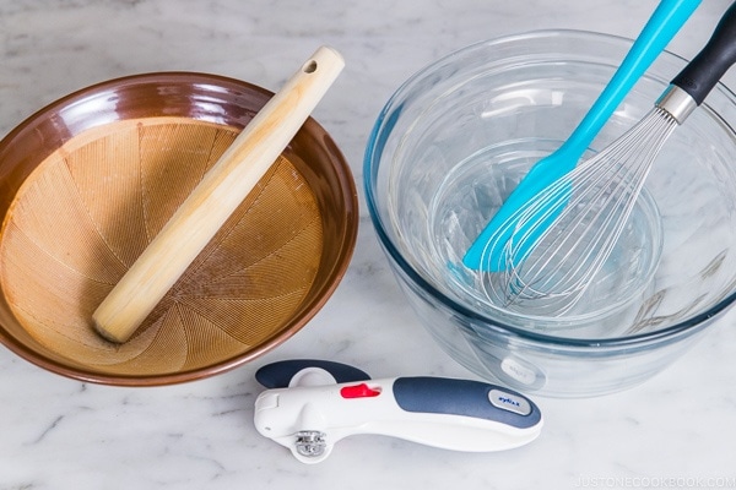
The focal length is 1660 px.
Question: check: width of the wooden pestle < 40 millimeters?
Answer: Yes

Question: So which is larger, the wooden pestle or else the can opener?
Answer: wooden pestle

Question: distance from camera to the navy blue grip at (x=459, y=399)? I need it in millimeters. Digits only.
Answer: 1059

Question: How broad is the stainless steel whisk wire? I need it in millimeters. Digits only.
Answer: 64

